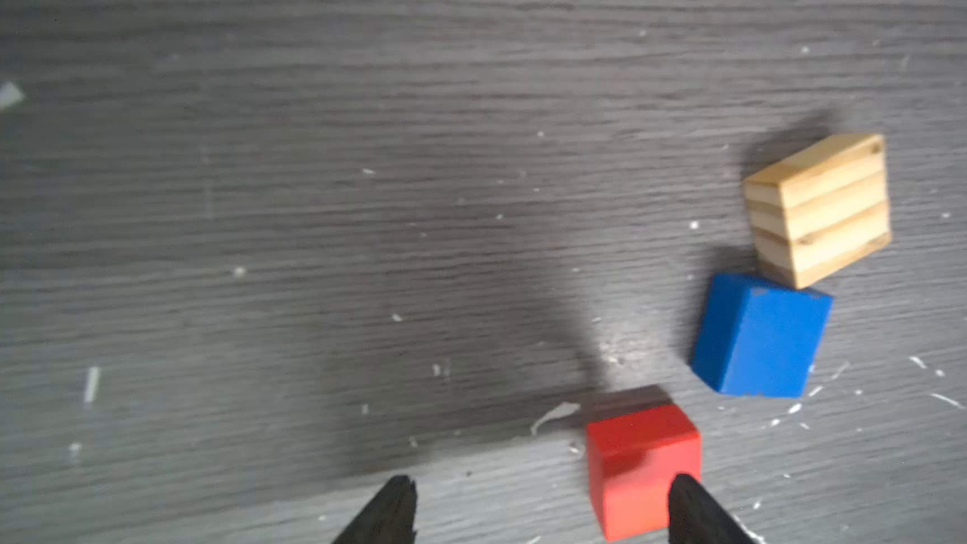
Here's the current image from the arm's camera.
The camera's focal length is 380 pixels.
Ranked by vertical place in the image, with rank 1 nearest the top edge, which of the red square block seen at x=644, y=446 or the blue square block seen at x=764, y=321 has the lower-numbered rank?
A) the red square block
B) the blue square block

B)

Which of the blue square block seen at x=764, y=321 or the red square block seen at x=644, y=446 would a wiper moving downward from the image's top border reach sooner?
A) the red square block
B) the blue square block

B)

